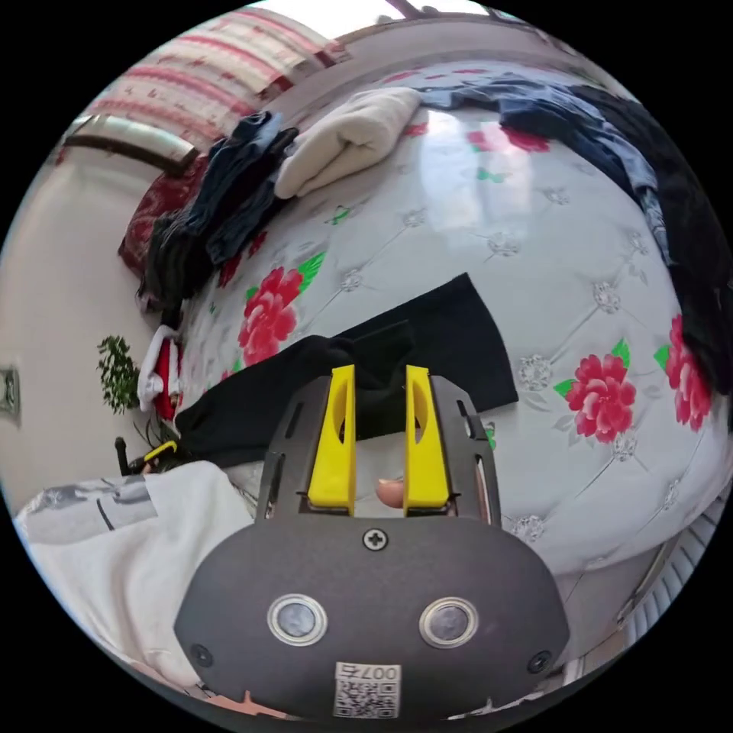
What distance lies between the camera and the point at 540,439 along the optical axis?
0.158m

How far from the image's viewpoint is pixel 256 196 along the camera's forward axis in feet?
1.303

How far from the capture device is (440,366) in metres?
0.214

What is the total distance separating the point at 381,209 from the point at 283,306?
240 mm

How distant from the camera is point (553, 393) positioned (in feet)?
0.516

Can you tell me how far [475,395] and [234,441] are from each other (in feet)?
1.477

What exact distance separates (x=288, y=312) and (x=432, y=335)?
0.850 ft

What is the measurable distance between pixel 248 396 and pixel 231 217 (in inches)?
20.28

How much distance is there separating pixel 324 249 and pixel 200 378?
0.583 m

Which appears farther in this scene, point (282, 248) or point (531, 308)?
point (282, 248)

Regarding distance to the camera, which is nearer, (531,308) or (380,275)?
(531,308)

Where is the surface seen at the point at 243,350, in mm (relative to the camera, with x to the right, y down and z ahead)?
(-275, -50, 424)

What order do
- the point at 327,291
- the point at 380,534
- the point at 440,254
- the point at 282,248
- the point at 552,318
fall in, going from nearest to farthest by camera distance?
the point at 380,534 → the point at 552,318 → the point at 440,254 → the point at 327,291 → the point at 282,248

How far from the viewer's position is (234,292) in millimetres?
513

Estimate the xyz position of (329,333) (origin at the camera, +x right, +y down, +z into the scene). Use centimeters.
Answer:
(-5.5, -5.7, 29.6)

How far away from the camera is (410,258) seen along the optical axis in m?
0.249

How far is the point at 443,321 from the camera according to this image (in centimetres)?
21.9

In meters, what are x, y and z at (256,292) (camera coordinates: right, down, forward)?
(-0.259, -0.188, 0.437)

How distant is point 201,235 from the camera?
0.441m

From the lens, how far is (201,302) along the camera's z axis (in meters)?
0.708

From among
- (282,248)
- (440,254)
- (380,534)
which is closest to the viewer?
(380,534)

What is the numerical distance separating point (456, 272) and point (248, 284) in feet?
1.624

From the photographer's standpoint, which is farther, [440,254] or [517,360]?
[440,254]
